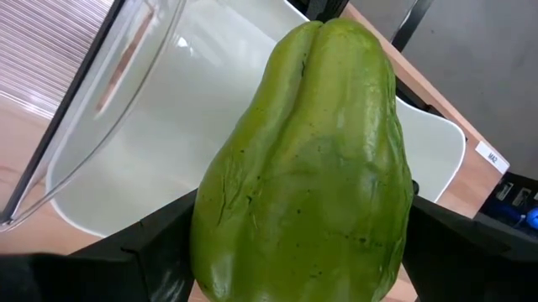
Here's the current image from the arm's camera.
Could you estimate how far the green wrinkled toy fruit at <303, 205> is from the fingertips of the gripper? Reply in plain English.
The gap between the jaw tips and the green wrinkled toy fruit at <303, 205> is about 3.9 cm.
